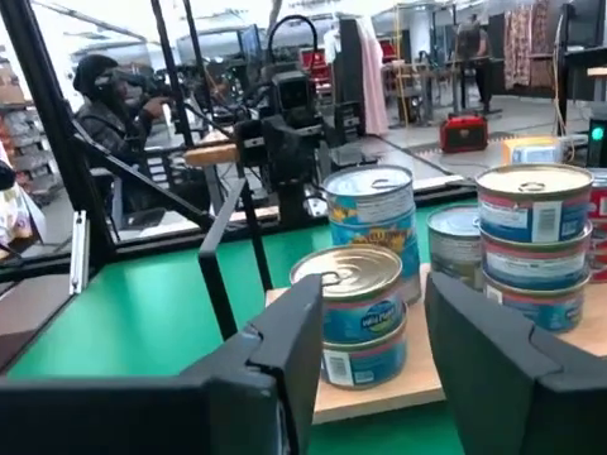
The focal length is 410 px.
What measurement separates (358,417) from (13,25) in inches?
30.82

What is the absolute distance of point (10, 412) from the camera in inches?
1.43

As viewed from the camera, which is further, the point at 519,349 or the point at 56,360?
the point at 56,360

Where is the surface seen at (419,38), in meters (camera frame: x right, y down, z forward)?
(1.356, -2.211, 4.699)

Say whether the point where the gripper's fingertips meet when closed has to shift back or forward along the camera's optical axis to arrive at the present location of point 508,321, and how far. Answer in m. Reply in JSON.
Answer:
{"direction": "back", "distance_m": 0.034}

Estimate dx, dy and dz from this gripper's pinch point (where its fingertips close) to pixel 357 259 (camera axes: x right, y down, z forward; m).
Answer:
(0.027, 0.008, 0.226)

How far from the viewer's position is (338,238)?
392mm

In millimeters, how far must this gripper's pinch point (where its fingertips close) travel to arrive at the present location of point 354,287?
188

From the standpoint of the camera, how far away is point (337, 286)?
11.88 inches

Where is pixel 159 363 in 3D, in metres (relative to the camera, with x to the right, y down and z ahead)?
(-0.161, 0.153, 0.473)

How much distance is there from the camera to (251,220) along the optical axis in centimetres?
46.3

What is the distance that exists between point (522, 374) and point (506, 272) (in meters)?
0.30

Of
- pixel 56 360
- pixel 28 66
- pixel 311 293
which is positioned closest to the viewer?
pixel 311 293

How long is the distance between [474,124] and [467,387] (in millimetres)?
4357

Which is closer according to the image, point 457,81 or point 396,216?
point 396,216

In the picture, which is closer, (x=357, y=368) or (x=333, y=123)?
(x=357, y=368)

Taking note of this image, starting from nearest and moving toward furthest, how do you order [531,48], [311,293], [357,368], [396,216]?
[311,293]
[357,368]
[396,216]
[531,48]

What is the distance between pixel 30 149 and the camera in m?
4.84

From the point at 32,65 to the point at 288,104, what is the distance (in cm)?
45.2

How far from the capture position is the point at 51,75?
725 millimetres

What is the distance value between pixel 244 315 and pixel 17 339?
34.2cm

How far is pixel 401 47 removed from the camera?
15.496 feet

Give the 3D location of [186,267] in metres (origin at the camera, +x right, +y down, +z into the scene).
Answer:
(-0.209, 0.071, 0.753)

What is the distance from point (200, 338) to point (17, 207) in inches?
149.72

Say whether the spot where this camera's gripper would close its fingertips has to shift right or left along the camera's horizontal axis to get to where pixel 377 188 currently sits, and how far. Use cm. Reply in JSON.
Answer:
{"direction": "right", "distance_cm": 4.9}

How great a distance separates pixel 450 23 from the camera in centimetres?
459.6

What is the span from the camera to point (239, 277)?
2.116 feet
